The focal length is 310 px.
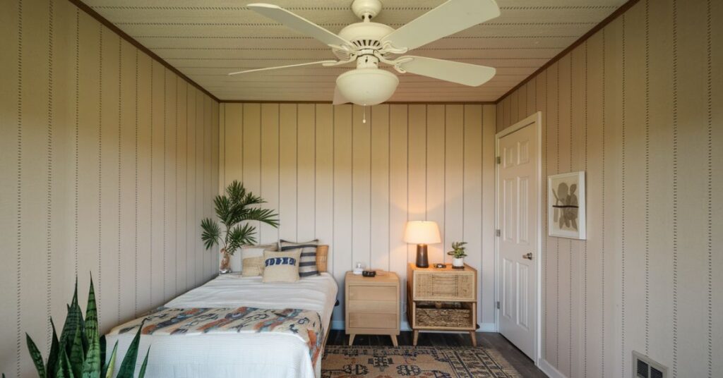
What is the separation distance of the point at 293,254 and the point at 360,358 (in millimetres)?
1121

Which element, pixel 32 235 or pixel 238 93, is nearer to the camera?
pixel 32 235

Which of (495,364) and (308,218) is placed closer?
(495,364)

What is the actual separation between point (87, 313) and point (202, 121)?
90.9 inches

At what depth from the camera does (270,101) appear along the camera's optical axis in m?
3.55

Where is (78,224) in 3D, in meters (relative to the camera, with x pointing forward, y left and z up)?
(1.78, 1.63, -0.20)

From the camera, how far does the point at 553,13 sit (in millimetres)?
1840

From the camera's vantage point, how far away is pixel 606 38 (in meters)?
1.93

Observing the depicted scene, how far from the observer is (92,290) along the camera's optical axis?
4.18ft

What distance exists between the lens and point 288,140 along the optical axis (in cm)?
354

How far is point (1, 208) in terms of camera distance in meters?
1.40

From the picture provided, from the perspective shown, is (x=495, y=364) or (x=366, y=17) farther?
(x=495, y=364)

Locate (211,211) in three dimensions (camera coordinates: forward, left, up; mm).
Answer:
(3385, 1645, -244)

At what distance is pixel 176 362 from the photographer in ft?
5.37

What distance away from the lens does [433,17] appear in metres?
1.11

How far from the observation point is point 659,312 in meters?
1.58

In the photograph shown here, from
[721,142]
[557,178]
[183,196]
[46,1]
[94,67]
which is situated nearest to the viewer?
[721,142]

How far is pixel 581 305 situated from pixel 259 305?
2.26 metres

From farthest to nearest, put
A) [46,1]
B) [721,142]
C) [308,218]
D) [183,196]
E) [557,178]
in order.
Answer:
1. [308,218]
2. [183,196]
3. [557,178]
4. [46,1]
5. [721,142]

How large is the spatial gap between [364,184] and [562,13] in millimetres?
2263

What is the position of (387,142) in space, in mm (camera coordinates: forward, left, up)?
(3520, -302, 527)

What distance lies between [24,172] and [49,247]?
405 millimetres

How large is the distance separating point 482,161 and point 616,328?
2012 millimetres
